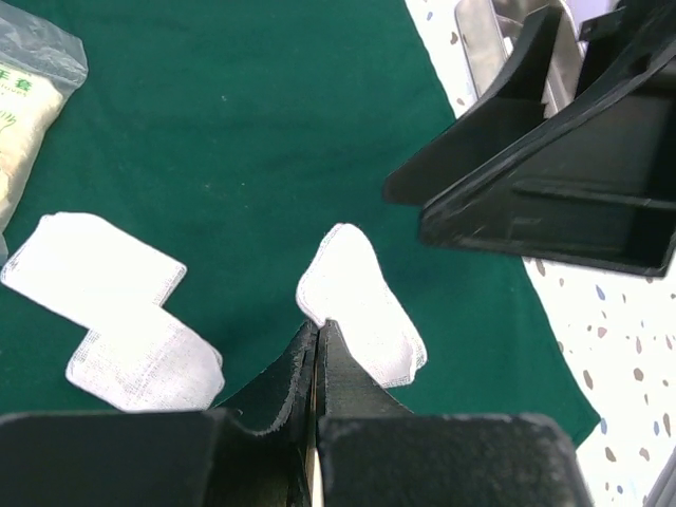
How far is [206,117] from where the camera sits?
0.254m

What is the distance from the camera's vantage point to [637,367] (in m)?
0.451

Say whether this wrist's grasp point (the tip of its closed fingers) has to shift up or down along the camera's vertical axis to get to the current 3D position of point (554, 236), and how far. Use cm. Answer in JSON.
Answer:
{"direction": "up", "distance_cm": 3.2}

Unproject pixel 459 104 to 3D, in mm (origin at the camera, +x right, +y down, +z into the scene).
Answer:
(111, -147, 394)

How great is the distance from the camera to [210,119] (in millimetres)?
255

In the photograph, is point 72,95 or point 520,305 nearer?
point 72,95

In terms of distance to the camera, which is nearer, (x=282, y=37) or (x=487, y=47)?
(x=282, y=37)

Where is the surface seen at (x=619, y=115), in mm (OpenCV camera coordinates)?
(88, -45, 130)

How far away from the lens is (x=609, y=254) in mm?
143

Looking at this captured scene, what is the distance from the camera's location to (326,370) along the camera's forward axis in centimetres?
9.5

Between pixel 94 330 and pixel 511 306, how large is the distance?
0.313 m

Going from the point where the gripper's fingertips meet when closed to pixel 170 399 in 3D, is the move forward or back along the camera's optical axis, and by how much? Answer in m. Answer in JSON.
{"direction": "forward", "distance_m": 0.055}

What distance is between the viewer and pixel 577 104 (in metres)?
0.132

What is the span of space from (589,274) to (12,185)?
0.496m

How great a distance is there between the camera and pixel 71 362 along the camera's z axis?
18.3 centimetres

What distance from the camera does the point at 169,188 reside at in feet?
0.763

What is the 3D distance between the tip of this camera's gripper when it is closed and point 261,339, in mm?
103

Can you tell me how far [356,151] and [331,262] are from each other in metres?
0.186

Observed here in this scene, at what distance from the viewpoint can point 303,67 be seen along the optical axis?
0.995 feet

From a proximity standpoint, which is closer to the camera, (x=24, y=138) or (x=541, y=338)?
(x=24, y=138)

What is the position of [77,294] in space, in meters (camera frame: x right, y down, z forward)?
(-0.126, 0.018, 0.193)

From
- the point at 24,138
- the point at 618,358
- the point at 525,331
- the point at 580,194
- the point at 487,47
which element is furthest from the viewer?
the point at 618,358

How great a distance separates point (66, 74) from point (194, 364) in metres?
0.165

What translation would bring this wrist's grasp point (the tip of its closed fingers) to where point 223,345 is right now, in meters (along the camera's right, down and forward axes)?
(-0.059, 0.025, 0.080)

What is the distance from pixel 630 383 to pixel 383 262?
1.100ft

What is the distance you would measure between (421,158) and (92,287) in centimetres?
17.2

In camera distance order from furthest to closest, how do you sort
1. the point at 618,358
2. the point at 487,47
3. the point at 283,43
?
the point at 618,358
the point at 487,47
the point at 283,43
